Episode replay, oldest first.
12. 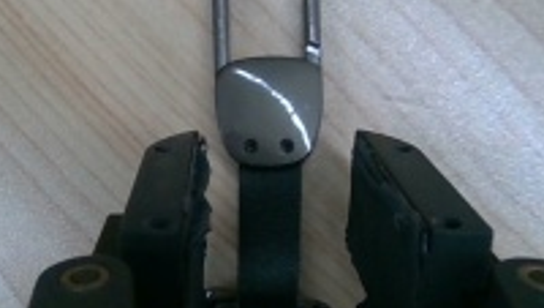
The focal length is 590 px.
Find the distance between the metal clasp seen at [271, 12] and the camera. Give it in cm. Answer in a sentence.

It's about 12.2 cm away.

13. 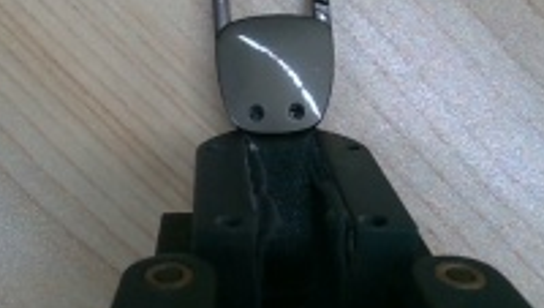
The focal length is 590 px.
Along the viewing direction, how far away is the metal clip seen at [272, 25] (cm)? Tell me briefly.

Depth: 8.6 cm.

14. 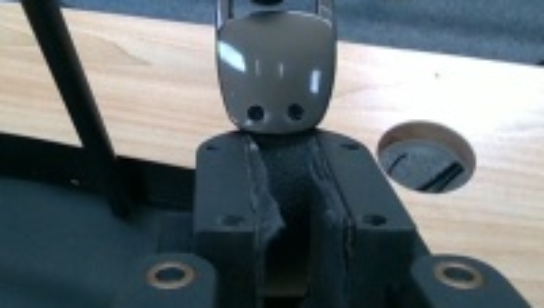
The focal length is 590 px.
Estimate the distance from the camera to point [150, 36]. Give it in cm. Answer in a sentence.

The depth is 38.9 cm.

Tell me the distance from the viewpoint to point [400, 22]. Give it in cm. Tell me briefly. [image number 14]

Maybe 144.1 cm.

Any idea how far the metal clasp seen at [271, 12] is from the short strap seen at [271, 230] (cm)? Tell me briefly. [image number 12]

roughly 5.1 cm

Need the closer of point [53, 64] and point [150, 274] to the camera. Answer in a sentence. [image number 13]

Point [150, 274] is in front.

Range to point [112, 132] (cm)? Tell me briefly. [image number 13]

11.0 cm, roughly.

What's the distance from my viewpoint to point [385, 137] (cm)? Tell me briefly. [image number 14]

About 32.7 cm.

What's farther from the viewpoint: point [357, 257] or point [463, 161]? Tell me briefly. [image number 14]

Point [463, 161], I'd say.

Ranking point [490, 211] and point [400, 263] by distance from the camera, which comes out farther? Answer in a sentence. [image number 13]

I'd go with point [490, 211].

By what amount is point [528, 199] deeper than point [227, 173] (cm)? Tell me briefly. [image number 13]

3.2 cm.

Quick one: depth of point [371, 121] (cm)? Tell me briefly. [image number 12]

Close to 12.0 cm.

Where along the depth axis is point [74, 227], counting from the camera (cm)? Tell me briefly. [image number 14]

Depth: 28.5 cm.

